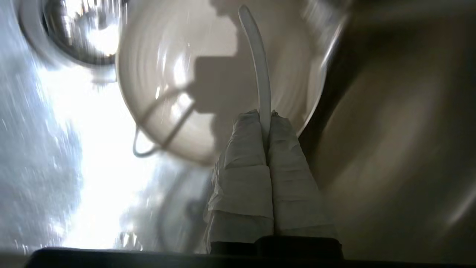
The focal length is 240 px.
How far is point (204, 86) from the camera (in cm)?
25.2
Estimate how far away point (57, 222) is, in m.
0.267
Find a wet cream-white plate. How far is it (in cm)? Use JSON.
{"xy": [187, 76], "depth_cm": 24.7}
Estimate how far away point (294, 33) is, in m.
0.248
